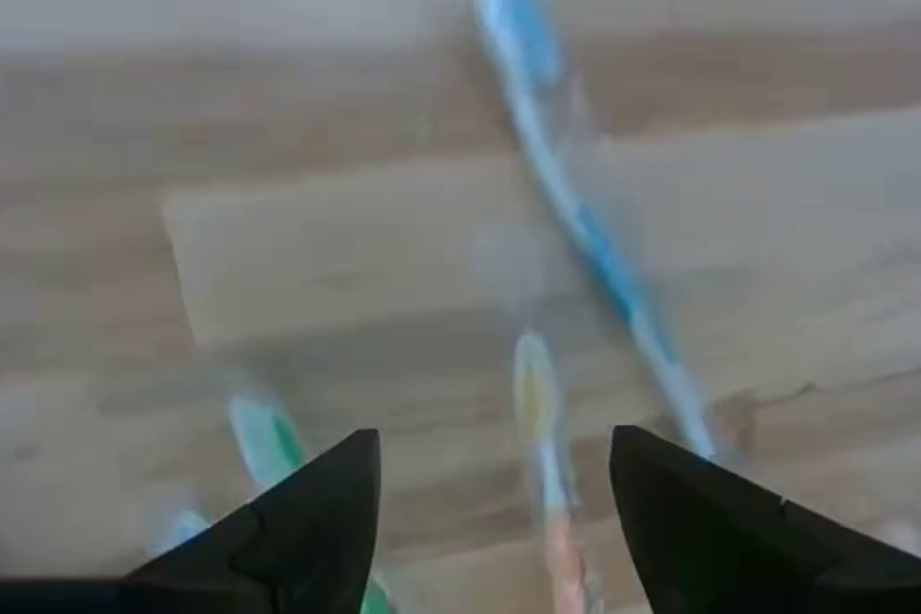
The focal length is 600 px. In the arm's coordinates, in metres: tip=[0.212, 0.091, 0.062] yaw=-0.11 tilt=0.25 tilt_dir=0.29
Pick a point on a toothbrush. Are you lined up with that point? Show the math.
Toothbrush: at (520, 37)
Where the gripper would land: (426, 338)
Offset right in the image ≈ 0.025 m
Offset up in the image ≈ 0.083 m
Image right, in the arm's axes = (cos(yaw), sin(yaw)) = (cos(-0.11), sin(-0.11)) = (0.994, -0.110)
Image up, in the arm's axes = (-sin(yaw), cos(yaw)) = (0.110, 0.994)
Move = offset right × image right + offset up × image up = 0.025 × (0.994, -0.110) + 0.083 × (0.110, 0.994) = (0.034, 0.080) m
Goal = tip + move = (0.212, 0.091) + (0.034, 0.080) = (0.246, 0.171) m
Distance to move = √(0.034² + 0.080²) = 0.087 m
Lined up (within 0.02 m)? 0.087 ≥ 0.02, so no
